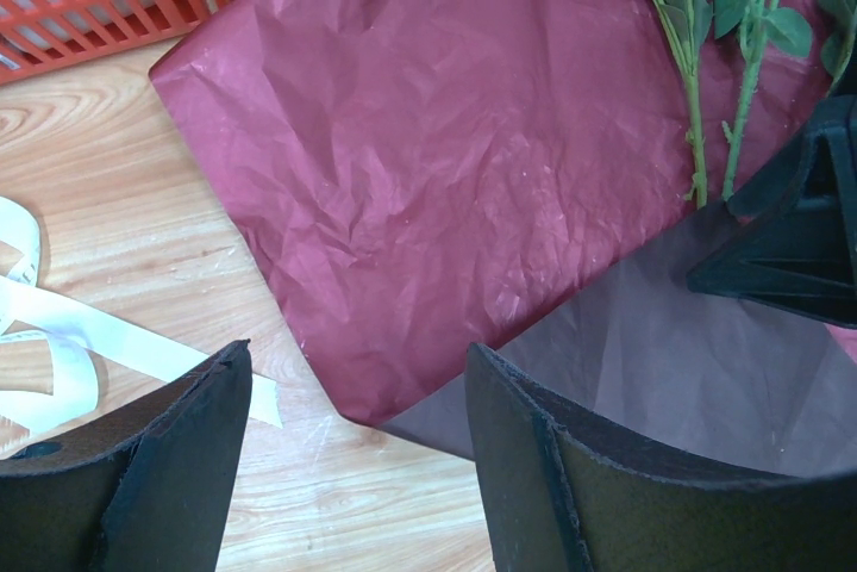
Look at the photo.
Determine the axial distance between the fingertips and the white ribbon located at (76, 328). around 10.8 centimeters
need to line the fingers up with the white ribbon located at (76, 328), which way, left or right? left
